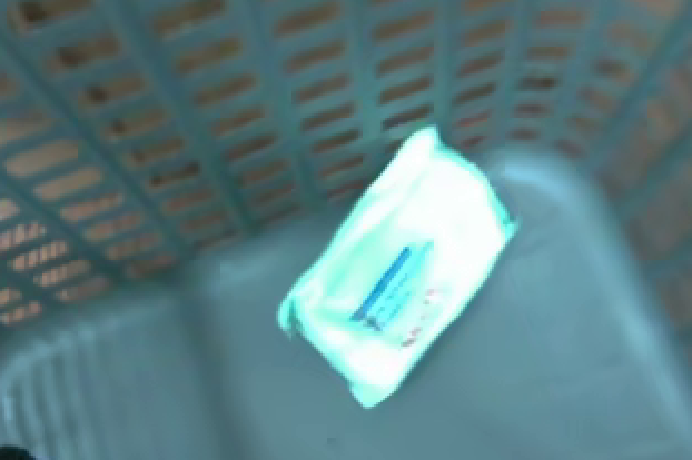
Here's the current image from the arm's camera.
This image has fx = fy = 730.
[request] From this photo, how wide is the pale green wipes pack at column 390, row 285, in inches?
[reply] 2.9
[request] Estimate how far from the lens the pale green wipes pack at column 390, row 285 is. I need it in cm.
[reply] 34.8
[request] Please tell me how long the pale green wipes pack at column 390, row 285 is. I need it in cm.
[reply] 12.0
